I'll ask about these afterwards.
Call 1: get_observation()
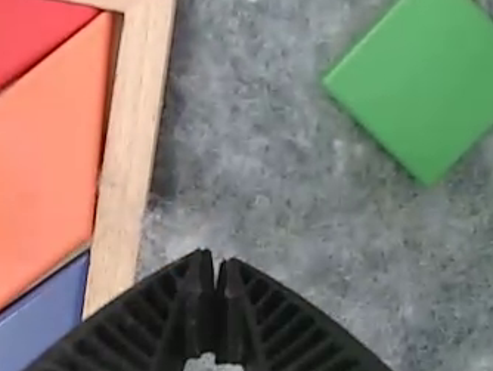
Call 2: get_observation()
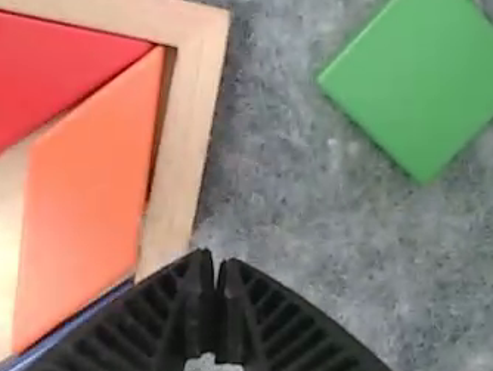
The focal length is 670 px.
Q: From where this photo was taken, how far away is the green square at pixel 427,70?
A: 5.8 inches.
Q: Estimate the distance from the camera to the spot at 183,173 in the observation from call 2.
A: 5.8 inches.
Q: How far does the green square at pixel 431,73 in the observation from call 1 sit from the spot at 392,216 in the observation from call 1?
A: 1.4 inches.
